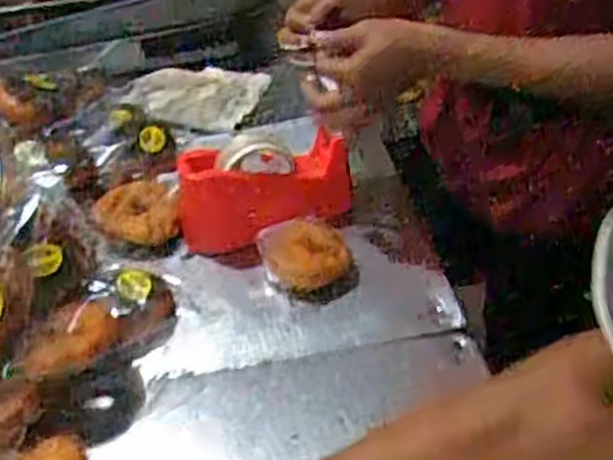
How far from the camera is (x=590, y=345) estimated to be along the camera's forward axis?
47.8 centimetres

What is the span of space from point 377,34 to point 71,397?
0.456m

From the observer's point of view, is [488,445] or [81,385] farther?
[81,385]

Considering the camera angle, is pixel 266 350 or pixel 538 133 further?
pixel 538 133

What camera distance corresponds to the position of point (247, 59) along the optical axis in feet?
4.456

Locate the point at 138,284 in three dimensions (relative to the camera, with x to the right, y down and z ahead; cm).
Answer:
(-17.6, 5.8, 83.5)

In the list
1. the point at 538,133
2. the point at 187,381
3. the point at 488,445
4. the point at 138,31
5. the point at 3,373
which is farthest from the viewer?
the point at 138,31

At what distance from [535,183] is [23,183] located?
0.567m

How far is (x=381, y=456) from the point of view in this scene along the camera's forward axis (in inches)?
17.80

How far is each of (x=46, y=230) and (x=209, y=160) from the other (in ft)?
0.632

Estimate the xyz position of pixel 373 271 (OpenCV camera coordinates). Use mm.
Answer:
(75, 47, 893)

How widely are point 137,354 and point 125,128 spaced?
343 mm

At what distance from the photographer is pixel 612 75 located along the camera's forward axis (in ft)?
2.759

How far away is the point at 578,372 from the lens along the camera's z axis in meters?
0.463

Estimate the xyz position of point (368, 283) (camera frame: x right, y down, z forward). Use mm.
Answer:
(68, 60, 882)

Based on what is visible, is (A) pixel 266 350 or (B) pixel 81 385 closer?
(B) pixel 81 385

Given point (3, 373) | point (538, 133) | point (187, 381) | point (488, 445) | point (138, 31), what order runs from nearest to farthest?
point (488, 445), point (3, 373), point (187, 381), point (538, 133), point (138, 31)

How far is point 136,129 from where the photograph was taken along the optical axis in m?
1.026

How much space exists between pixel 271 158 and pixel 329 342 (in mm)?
219

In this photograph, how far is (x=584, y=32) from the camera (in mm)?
790

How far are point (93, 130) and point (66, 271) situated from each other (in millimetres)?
299

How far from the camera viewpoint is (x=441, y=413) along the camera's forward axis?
468mm

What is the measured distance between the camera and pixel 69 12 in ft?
3.688
